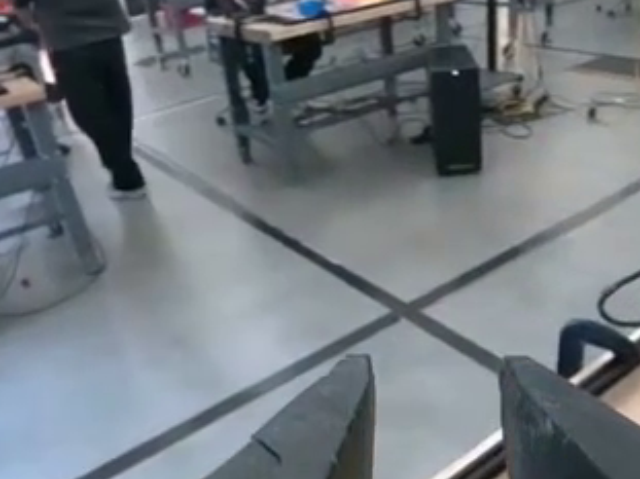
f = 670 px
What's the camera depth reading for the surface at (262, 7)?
12 feet, roughly.
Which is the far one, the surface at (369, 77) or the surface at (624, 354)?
The surface at (369, 77), I'd say.
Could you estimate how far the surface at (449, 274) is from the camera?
Maybe 9 feet.
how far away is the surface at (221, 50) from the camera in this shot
Depth: 13 feet.
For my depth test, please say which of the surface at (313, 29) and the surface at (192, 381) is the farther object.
It's the surface at (313, 29).
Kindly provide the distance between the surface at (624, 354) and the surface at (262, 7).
About 11 feet, straight-line.
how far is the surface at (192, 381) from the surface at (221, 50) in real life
About 7 feet, straight-line.
